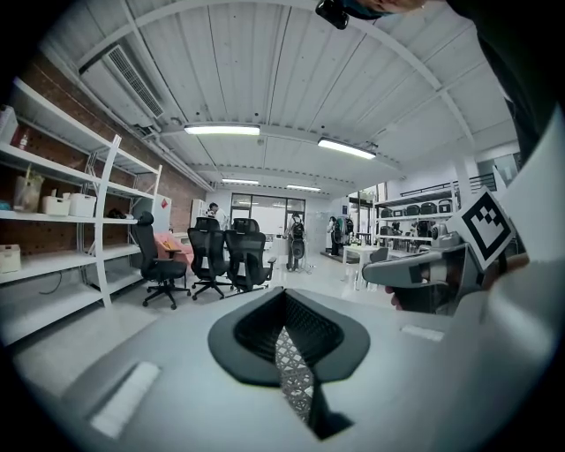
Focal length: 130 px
Query: Would the spot at pixel [336, 170] be farther from the viewpoint than the spot at pixel [290, 207]?
[1] No
[2] Yes
Result: 1
Query: Which is farther from the spot the photo was taken from, the spot at pixel [337, 109] or the spot at pixel [208, 142]?
[1] the spot at pixel [337, 109]
[2] the spot at pixel [208, 142]
Result: 2
Query: please estimate depth for the spot at pixel [229, 293]
[1] 4.0 ft
[2] 6.0 ft
[3] 13.3 ft
[4] 8.9 ft
Result: 2
Query: Estimate how far from the lens the spot at pixel [293, 177] is.
[1] 20.8 ft
[2] 13.6 ft
Result: 2
